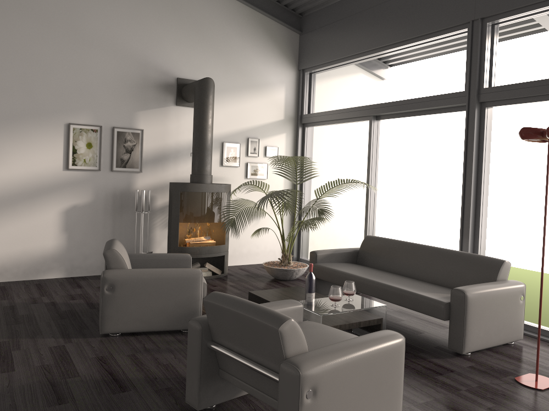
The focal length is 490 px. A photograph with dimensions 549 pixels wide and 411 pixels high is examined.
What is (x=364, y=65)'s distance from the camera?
838 cm

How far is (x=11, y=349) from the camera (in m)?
3.68

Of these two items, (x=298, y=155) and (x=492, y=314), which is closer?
(x=492, y=314)

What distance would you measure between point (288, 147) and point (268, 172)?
21.1 inches

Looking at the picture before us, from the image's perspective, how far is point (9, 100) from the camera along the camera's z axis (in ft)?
18.4

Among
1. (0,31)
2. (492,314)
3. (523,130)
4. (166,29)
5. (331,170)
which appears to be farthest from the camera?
(331,170)

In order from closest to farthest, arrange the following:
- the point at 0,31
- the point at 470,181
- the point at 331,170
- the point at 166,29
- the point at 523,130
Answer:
the point at 523,130 < the point at 470,181 < the point at 0,31 < the point at 166,29 < the point at 331,170

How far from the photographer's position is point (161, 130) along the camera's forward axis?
6602 millimetres

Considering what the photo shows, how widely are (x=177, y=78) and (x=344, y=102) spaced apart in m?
2.98

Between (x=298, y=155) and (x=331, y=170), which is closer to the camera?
(x=298, y=155)

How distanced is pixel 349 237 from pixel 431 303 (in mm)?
4453

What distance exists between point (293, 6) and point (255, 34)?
74cm

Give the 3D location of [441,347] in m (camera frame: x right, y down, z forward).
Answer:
(1.39, 1.19, 4.12)

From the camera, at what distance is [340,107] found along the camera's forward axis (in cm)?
820

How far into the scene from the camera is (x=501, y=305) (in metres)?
4.09

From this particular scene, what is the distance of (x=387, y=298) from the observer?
448 centimetres

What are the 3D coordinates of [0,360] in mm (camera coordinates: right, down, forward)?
(-1928, 1092, 3460)

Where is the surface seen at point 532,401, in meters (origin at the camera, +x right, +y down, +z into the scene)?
(1.65, 1.26, 3.17)

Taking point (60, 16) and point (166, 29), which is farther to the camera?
point (166, 29)

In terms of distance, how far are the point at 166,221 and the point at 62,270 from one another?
56.8 inches

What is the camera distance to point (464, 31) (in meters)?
5.18

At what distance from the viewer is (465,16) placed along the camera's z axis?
506cm

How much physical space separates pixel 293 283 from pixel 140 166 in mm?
2546
